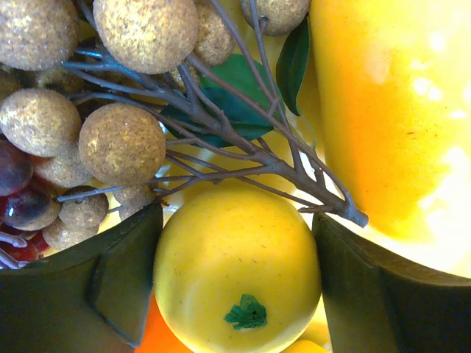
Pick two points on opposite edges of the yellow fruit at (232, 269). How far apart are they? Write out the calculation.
Actual span ≈ 6.7 cm
Edge pixels: (154, 269), (319, 269)
Apparent span = 319 - 154 = 165 px
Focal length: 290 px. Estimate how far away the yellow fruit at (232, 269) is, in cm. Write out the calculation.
Depth = focal length × actual span / apparent span = 290 × 6.7 / 165 = 11.8 cm
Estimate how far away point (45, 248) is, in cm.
15.7
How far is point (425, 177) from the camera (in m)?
0.098
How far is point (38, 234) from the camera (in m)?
0.147
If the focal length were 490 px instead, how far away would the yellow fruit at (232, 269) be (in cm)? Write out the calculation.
Depth = focal length × actual span / apparent span = 490 × 6.7 / 165 = 19.9 cm
